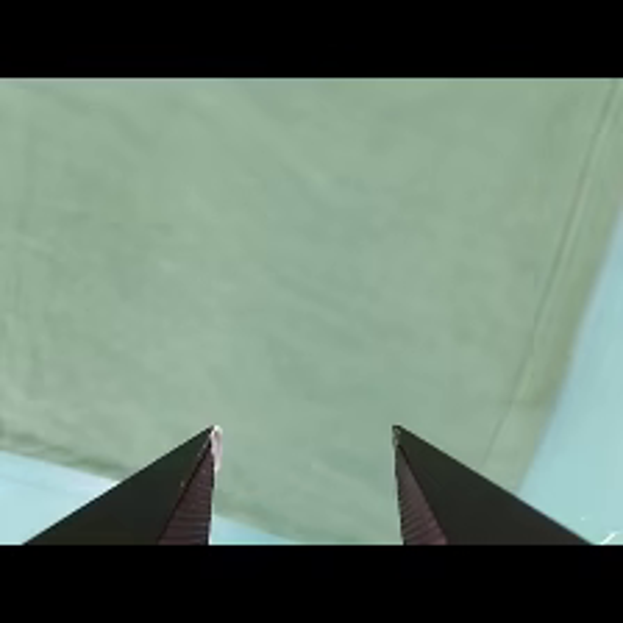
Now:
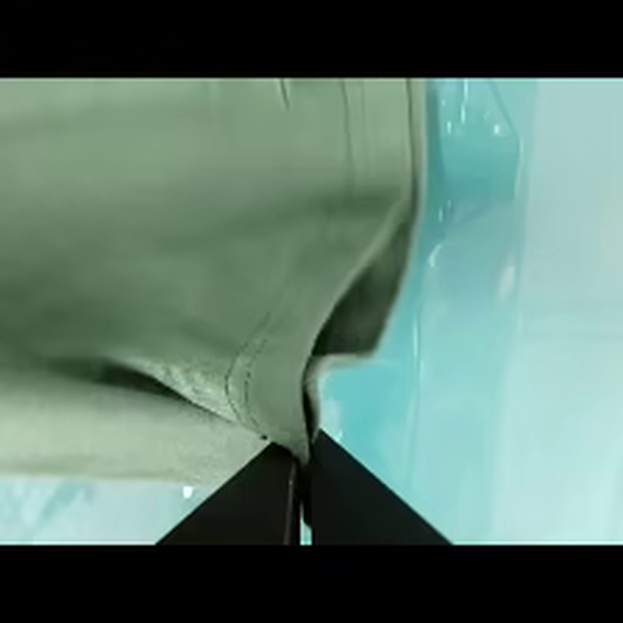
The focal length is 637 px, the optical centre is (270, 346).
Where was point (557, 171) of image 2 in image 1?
out of view
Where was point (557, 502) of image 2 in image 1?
out of view
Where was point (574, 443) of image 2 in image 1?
out of view
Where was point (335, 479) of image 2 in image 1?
on the gripper
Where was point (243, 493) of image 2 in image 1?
on the gripper
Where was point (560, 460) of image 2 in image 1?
out of view
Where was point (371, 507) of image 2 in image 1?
on the gripper
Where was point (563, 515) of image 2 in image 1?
out of view
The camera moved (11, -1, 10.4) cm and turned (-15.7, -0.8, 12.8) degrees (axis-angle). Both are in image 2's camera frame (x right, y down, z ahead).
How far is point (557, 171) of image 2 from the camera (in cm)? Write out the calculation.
In image 1: out of view, so can't triangulate
Depth: about 24.4 cm
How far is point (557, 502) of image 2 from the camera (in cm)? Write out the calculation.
In image 1: out of view, so can't triangulate
Depth: about 30.8 cm
